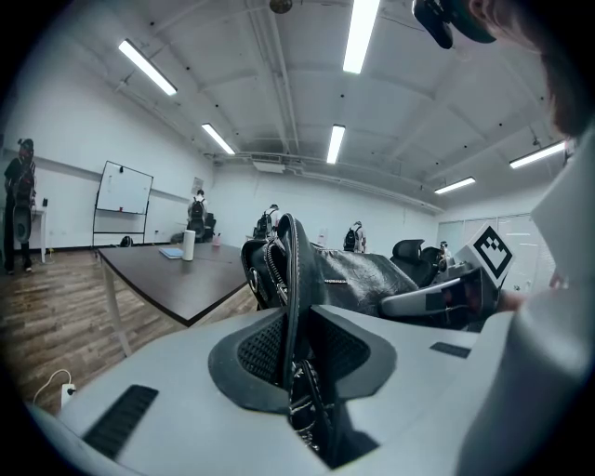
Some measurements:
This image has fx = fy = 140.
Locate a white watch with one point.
can't see any white watch
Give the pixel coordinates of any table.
(185,274)
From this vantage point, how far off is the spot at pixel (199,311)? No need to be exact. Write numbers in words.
one foot
